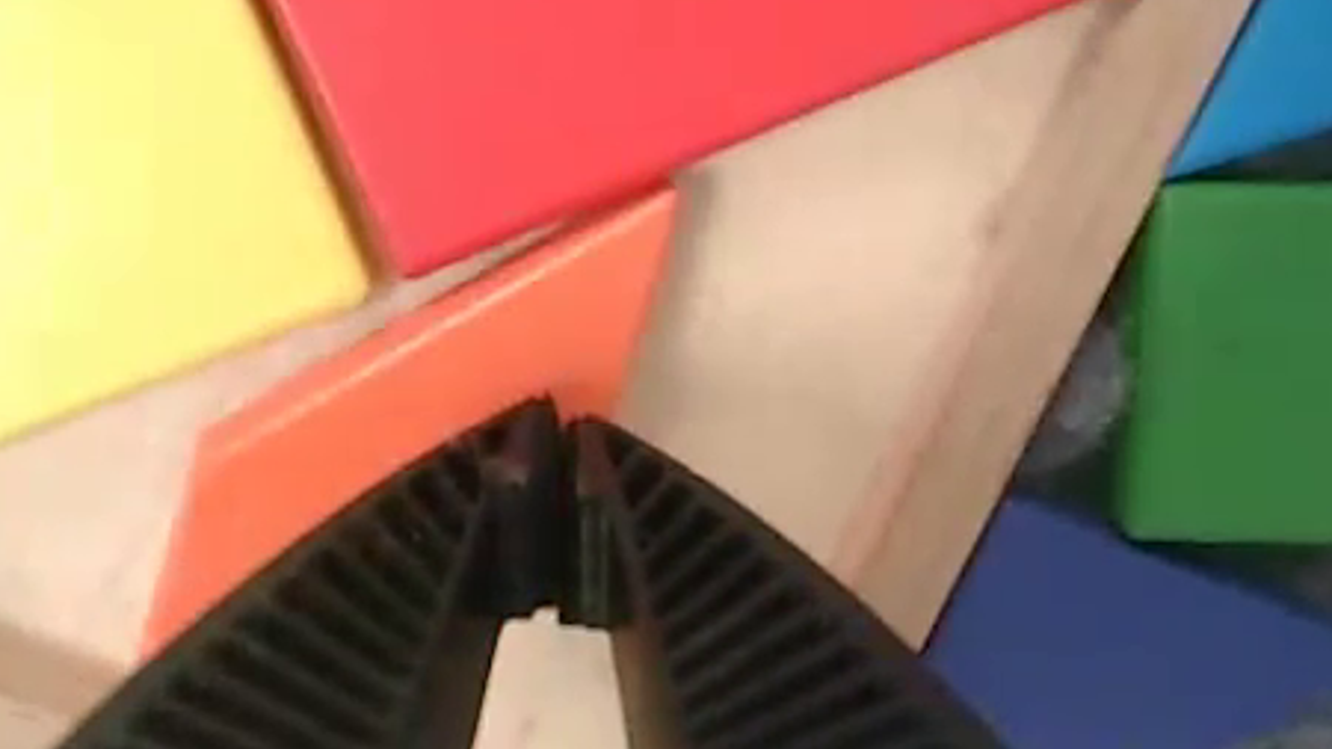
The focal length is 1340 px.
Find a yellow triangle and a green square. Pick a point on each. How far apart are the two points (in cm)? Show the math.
Yellow triangle: at (66, 196), depth ~ 12.1 cm
Green square: at (1321, 324), depth ~ 13.0 cm
Offset across the image ~ 11.8 cm
Depth offset = 13.0 - 12.1 = 0.9 cm
Straight-line distance = sqrt(offset across the image**2 + depth offset**2) = sqrt(11.8**2 + 0.9**2) = 11.8 cm
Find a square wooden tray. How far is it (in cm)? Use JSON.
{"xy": [895, 262], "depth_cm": 13.1}
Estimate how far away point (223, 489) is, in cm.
12.7
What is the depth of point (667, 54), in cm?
12.2
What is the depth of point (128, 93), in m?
0.120
